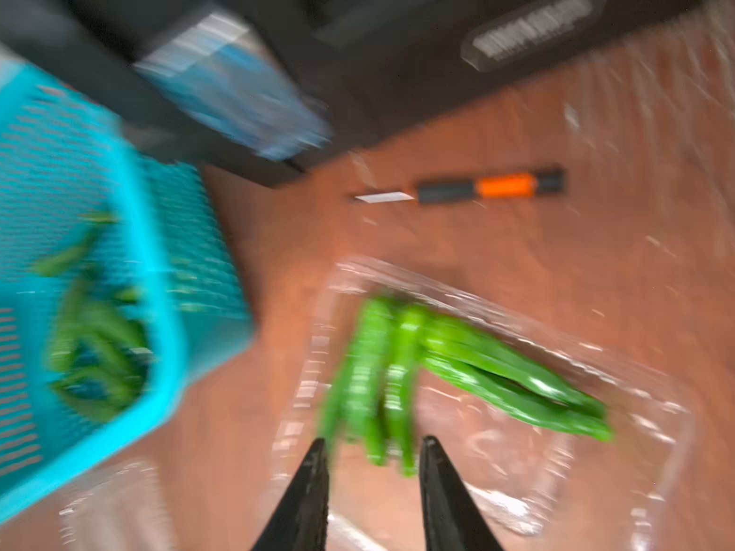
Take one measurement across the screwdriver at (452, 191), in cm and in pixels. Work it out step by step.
Actual size ≈ 13.9 cm
Opposite edges: (359, 201), (563, 180)
Apparent size = √((563 - 359)² + (201 - 180)²) = 205 px
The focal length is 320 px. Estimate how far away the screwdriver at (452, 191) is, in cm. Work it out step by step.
Distance = focal length × actual size / apparent size = 320 × 13.9 / 205 = 21.7 cm
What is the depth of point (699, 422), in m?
0.170
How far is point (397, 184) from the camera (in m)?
0.236
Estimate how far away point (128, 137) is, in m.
0.161
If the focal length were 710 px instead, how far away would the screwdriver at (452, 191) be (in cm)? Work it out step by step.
Distance = focal length × actual size / apparent size = 710 × 13.9 / 205 = 48.1 cm
